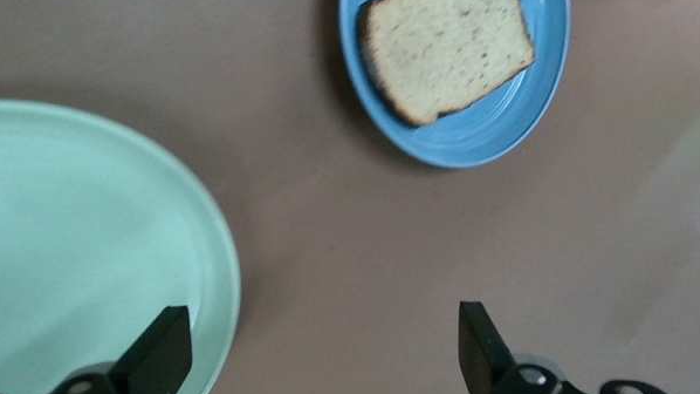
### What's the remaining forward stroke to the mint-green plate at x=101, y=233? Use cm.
5.8 centimetres ahead.

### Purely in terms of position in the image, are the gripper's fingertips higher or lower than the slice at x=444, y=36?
In the image, the gripper's fingertips appear lower than the slice at x=444, y=36.

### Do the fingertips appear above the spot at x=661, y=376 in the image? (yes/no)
Yes.

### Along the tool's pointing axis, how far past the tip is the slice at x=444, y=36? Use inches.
5.8 inches ahead.

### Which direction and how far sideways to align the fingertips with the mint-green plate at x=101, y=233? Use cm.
About 11.5 centimetres to the left, I think.

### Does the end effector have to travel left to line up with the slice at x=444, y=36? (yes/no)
No

